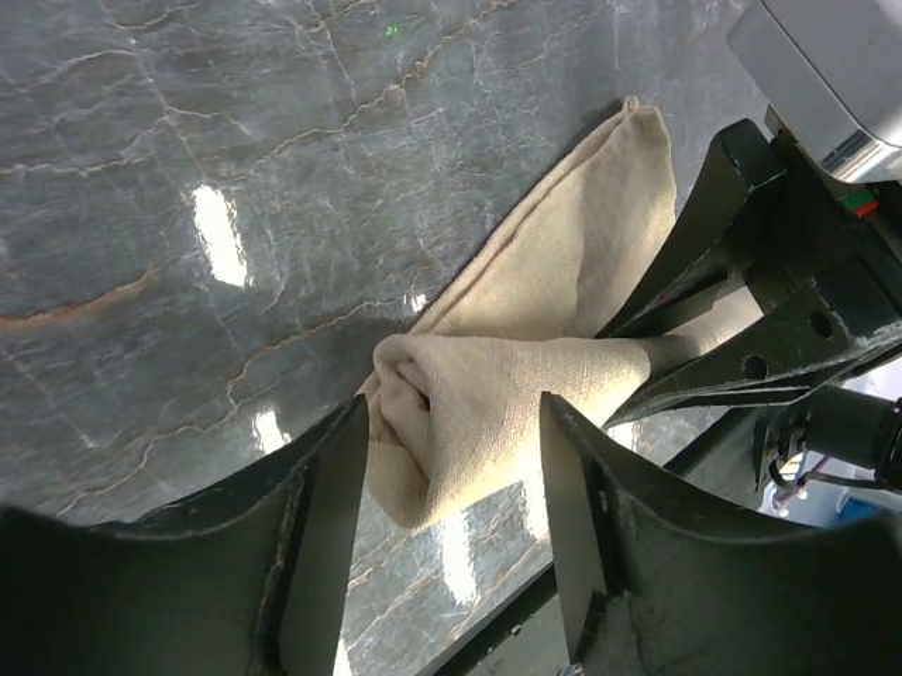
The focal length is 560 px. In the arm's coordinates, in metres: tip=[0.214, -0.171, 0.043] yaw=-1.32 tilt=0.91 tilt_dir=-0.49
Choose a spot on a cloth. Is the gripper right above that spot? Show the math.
Cloth: at (455, 386)
Where the gripper would land: (402, 387)
Offset right in the picture ≈ 0.011 m
Offset up in the picture ≈ 0.001 m
Picture right, in the arm's axes = (cos(yaw), sin(yaw)) = (cos(-1.32), sin(-1.32)) = (0.248, -0.969)
Picture up, in the arm's axes = (-sin(yaw), cos(yaw)) = (0.969, 0.248)
Move = offset right × picture right + offset up × picture up = 0.011 × (0.248, -0.969) + 0.001 × (0.969, 0.248) = (0.004, -0.010) m
Goal = tip + move = (0.214, -0.171) + (0.004, -0.010) = (0.218, -0.181) m
Distance to move = √(0.004² + (-0.010)²) = 0.011 m
Lined up (within 0.02 m)? 0.011 < 0.02, so yes
